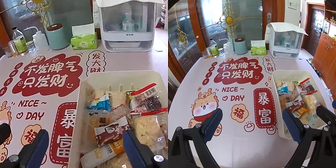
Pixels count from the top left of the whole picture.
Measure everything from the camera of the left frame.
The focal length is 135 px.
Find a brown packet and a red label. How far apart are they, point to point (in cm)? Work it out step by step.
Brown packet: pixel (111, 130), depth ≈ 29.1 cm
Red label: pixel (147, 101), depth ≈ 31.1 cm
Difference across the image ≈ 11.6 cm
Depth difference = 31.1 − 29.1 = 2.0 cm
Straight-line distance = √(difference across the image² + depth difference²) = √(11.6² + 2.0²) = 11.8 cm
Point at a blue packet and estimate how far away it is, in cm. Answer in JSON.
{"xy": [99, 103], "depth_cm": 38.0}
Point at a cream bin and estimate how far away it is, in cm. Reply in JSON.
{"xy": [120, 75], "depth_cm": 39.4}
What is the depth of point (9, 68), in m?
0.697
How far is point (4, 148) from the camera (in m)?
0.361
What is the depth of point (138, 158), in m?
0.083
